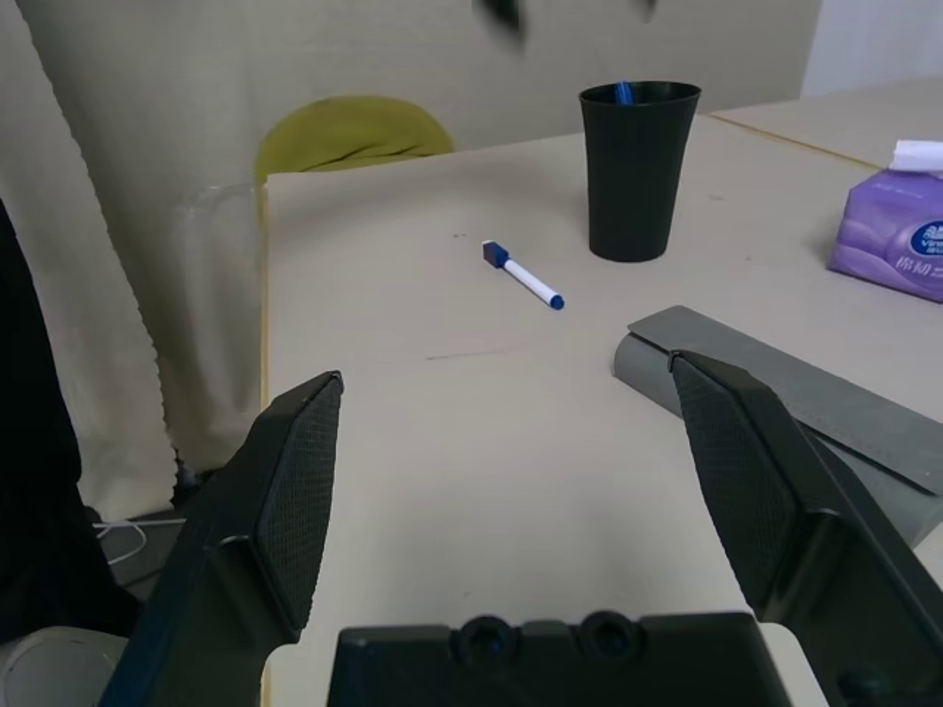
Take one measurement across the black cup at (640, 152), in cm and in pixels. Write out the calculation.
Real span ≈ 12.8 cm
Endpoints: (640, 83), (640, 261)
Span in the image = 261 − 83 = 178 px
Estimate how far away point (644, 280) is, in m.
0.400
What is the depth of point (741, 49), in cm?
125.8
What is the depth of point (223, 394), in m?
1.220
